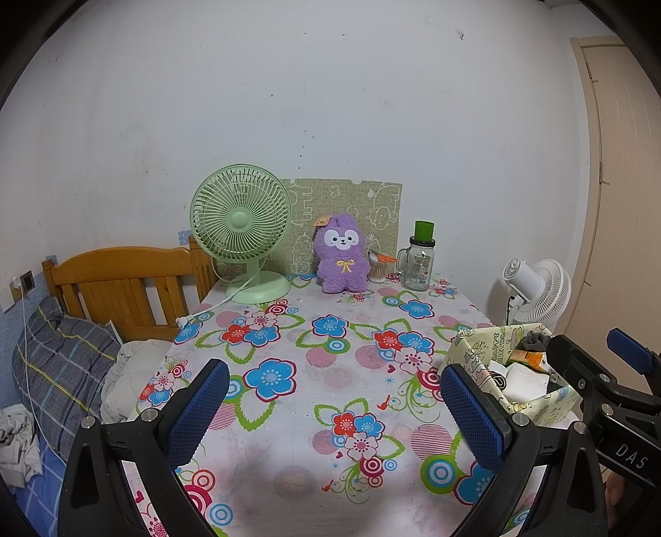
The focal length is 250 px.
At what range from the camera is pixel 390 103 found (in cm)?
58.4

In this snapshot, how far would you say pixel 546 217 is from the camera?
77.4 cm

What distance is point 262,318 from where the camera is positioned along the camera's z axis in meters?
0.538

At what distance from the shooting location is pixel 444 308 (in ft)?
1.930

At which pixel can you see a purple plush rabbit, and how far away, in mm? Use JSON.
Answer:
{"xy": [341, 253], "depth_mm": 641}

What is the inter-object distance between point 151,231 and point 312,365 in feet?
2.219

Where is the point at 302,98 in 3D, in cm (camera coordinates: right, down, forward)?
(-8.5, -53.0, 55.8)

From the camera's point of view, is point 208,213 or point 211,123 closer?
point 208,213

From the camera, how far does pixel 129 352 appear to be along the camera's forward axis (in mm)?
527

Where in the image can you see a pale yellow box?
[475, 351]

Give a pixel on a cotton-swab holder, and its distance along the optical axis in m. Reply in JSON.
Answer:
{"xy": [378, 269], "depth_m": 0.706}

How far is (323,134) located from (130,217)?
2.192ft

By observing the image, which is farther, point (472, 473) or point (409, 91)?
point (409, 91)

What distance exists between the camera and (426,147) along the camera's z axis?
649 mm

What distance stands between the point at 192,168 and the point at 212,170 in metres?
0.069

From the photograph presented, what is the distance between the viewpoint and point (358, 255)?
0.655 metres

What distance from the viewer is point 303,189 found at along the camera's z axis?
2.218 feet

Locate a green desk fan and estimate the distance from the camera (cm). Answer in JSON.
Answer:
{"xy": [242, 231], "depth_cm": 48.1}

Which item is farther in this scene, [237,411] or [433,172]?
[433,172]

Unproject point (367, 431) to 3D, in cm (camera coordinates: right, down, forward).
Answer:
(4.4, 18.3, 29.0)

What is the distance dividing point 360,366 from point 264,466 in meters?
0.228
